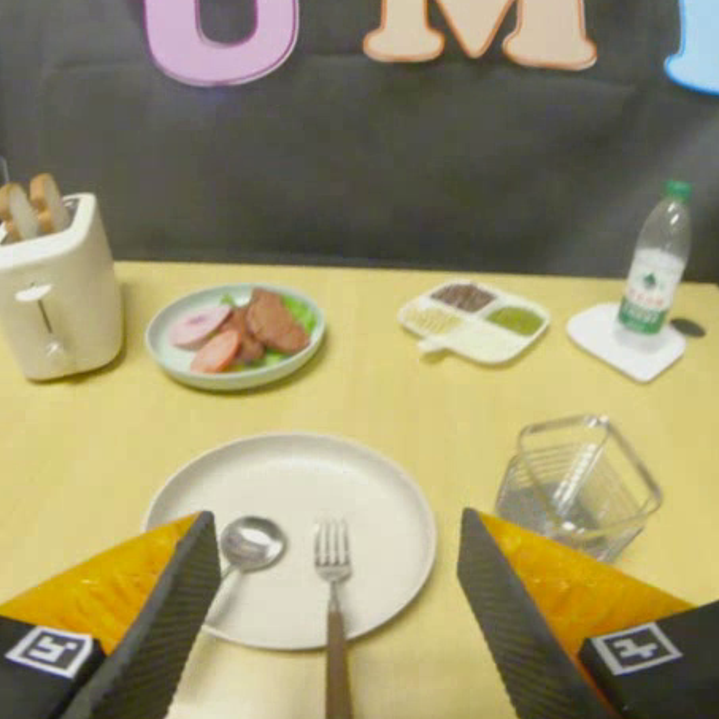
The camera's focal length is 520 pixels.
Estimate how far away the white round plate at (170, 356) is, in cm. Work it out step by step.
Real size ≈ 21.0 cm
Opposite edges: (145, 337), (322, 337)
Apparent size = 322 − 145 = 177 px
Depth = focal length × real size ÷ apparent size = 520 × 21.0 ÷ 177 = 61.7 cm
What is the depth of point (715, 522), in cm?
31.7
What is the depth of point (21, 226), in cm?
49.9
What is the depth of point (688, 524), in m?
0.321
